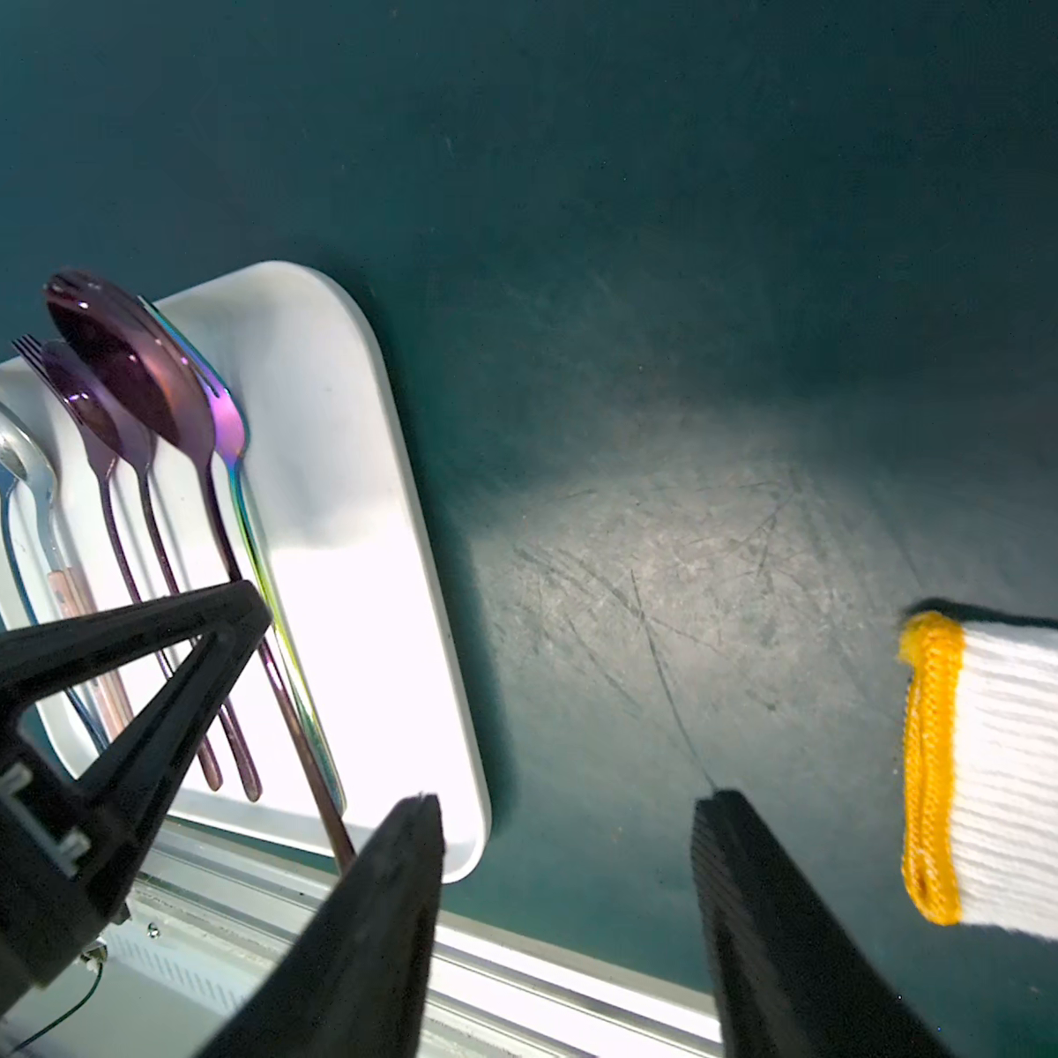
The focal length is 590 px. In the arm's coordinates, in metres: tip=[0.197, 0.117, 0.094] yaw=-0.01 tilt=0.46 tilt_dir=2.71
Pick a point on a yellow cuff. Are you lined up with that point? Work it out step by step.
Yellow cuff: pixel (929, 648)
Going straight down, the gripper lands at: (698, 622)
Gap right in the image: about 0.056 m
Gap up in the image: about 0.008 m (as if seen from straight overhead; perspective puts the point's pixel below the landing spot)
Image right, in the arm's axes = (cos(yaw), sin(yaw)) = (cos(-0.01), sin(-0.01)) = (1.000, -0.010)
Image up, in the arm's axes = (-sin(yaw), cos(yaw)) = (0.010, 1.000)
Move = gap right * image right + gap up * image up = 0.056 * (1.000, -0.010) + 0.008 * (0.010, 1.000) = (0.056, 0.007) m
Target = tip + move = (0.197, 0.117) + (0.056, 0.007) = (0.253, 0.124) m
Distance to move = sqrt(0.056^2 + 0.007^2) = 0.056 m
Lined up (within 0.02 m)? 0.056 >= 0.02, so no
